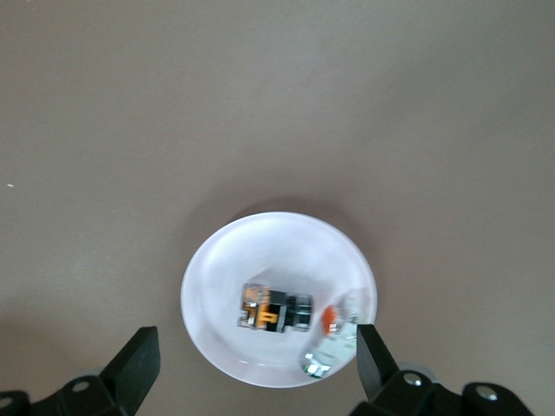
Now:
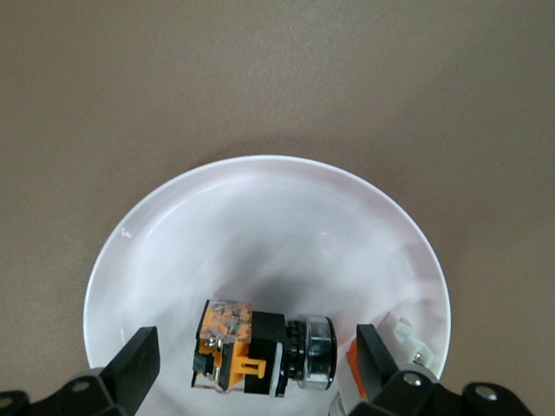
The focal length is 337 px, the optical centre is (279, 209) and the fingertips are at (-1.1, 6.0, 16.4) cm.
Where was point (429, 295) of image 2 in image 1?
[366, 286]
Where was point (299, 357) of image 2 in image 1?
[293, 314]
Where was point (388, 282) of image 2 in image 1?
[344, 278]
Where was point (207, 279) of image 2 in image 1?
[245, 272]
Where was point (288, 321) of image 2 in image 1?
[288, 296]
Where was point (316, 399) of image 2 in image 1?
[301, 336]
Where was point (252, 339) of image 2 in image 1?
[270, 303]
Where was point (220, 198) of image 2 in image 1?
[252, 231]
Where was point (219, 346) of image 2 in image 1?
[253, 306]
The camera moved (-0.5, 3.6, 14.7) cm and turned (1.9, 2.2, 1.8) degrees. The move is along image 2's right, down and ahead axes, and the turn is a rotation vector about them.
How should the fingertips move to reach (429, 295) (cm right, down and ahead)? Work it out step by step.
Match in image 1: (366, 286)
Lens distortion: small
Without the rotation = (366, 286) rotated by (-1.9, -2.2, -1.8) degrees = (356, 295)
Parallax in x = 356 - 429 = -73 px
Pixels from centre = 356 - 279 = 77 px
Depth = (focal length · move right - pixels from centre · move ahead) / parallax = (337 · (-0.5) - 77 · 14.7) / (-73) = (-168.5 - 1131.9) / (-73) = -1300.4 / (-73) = 17.8 cm
Right of the camera = (x - centre x) · depth / focal length = (429 - 279) · 17.8 / 337 = 7.9 cm
Down from the camera = (y - centre y) · depth / focal length = (295 - 209) · 17.8 / 337 = 4.5 cm
Offset = (right, down, depth) - fingertips = (7.9, 4.5, 17.8) - (-1.1, 6.0, 16.4) = (9.0, -1.5, 1.4) cm
Between the fingers? no
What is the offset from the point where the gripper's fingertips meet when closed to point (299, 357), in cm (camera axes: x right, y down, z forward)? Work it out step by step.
Match in image 1: (293, 314)
Lens distortion: small
Without the rotation = (293, 314) rotated by (-1.9, -2.2, -1.8) degrees = (284, 326)
Parallax in y = 326 - 357 = -31 px
Pixels from centre = 326 - 209 = 117 px
Depth = (focal length · move down - pixels from centre · move ahead) / parallax = (337 · 3.6 - 117 · 14.7) / (-31) = (1213.2 - 1719.9) / (-31) = -506.7 / (-31) = 16.3 cm
Right of the camera = (x - centre x) · depth / focal length = (299 - 279) · 16.3 / 337 = 1.0 cm
Down from the camera = (y - centre y) · depth / focal length = (357 - 209) · 16.3 / 337 = 7.2 cm
Offset = (right, down, depth) - fingertips = (1.0, 7.2, 16.3) - (-1.1, 6.0, 16.4) = (2.1, 1.2, -0.1) cm
Between the fingers? maybe
